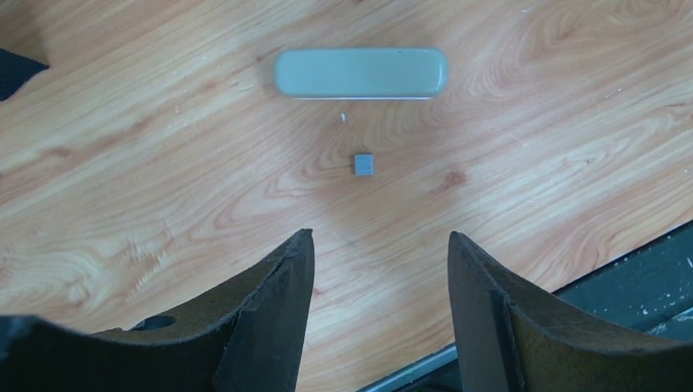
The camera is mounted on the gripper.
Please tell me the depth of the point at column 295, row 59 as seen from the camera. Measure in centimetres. Roughly 26 cm
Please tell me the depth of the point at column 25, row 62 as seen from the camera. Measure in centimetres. Roughly 28 cm
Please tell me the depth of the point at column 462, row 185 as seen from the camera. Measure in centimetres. Roughly 31 cm
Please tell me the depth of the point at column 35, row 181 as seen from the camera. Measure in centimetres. Roughly 31 cm
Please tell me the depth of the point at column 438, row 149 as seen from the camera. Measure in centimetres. Roughly 31 cm
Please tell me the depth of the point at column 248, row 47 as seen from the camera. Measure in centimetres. Roughly 30 cm
